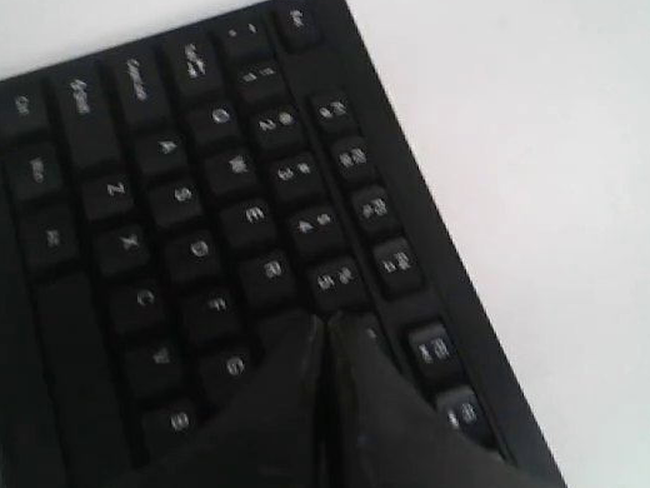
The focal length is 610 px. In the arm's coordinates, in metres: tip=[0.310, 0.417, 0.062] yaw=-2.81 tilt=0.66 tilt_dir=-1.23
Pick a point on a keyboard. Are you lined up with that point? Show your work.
Keyboard: at (176, 193)
Where the gripper would land if lowered vertically: (316, 399)
Offset right in the image ~ -0.046 m
Offset up in the image ~ 0.062 m
Image right, in the arm's axes = (cos(yaw), sin(yaw)) = (cos(-2.81), sin(-2.81)) = (-0.946, -0.326)
Image up, in the arm's axes = (-sin(yaw), cos(yaw)) = (0.326, -0.946)
Move = offset right * image right + offset up * image up = -0.046 * (-0.946, -0.326) + 0.062 * (0.326, -0.946) = (0.064, -0.044) m
Target = tip + move = (0.310, 0.417) + (0.064, -0.044) = (0.374, 0.373) m
Distance to move = sqrt(0.064**2 + (-0.044)**2) = 0.078 m
Lined up (within 0.02 m)? 0.078 >= 0.02, so no
